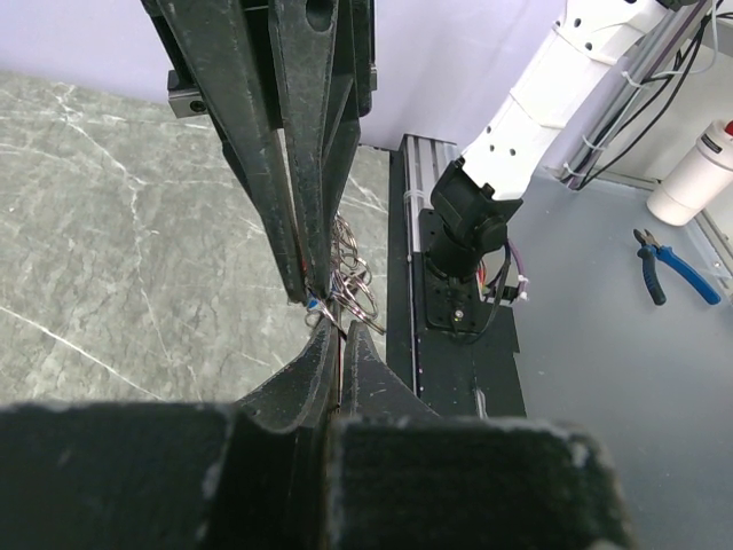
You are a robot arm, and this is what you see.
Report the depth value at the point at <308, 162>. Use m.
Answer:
0.122m.
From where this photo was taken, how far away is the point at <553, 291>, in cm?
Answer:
59.8cm.
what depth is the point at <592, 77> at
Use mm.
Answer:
373mm.
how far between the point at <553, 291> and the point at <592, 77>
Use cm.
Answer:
29.9cm.
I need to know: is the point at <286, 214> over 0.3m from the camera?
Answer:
Nope.
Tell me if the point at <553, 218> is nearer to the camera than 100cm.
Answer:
Yep.
